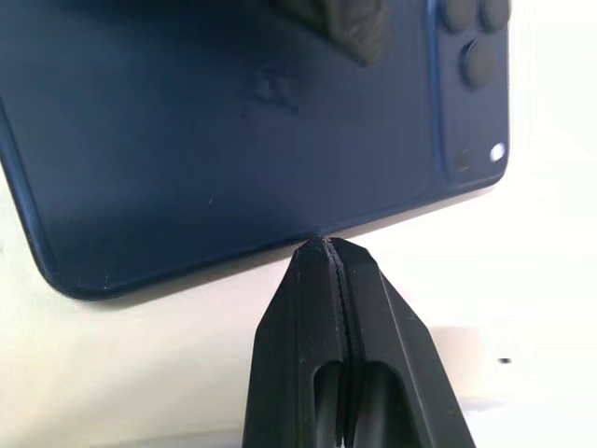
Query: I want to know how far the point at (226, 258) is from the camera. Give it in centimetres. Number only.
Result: 10
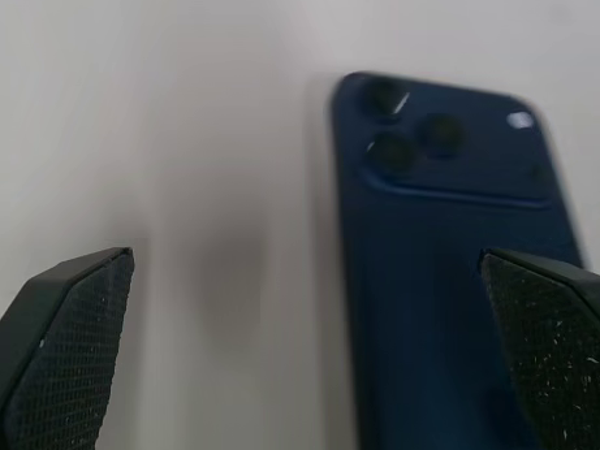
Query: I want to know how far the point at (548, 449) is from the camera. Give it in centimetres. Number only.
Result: 8
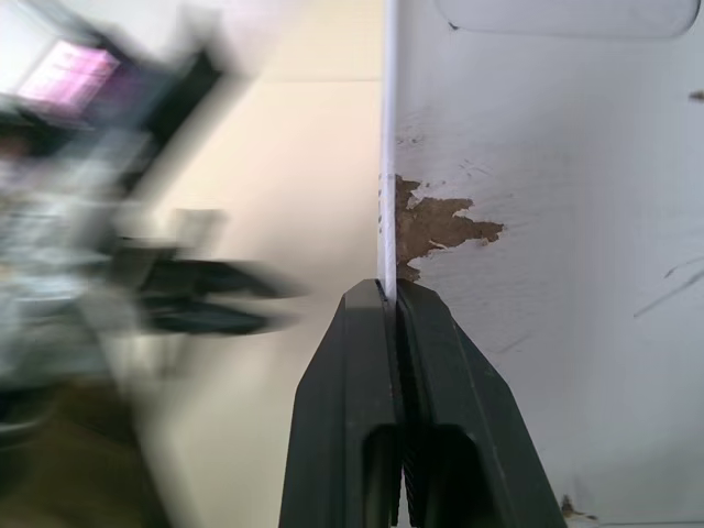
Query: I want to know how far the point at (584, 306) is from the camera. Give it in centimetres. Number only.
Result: 12
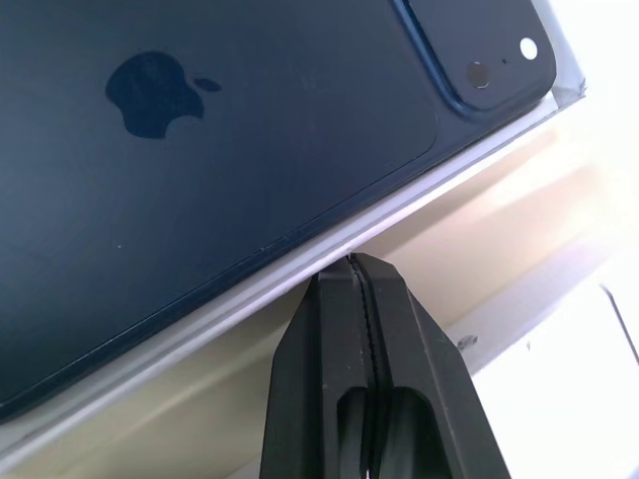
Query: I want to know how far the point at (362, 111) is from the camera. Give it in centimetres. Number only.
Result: 8
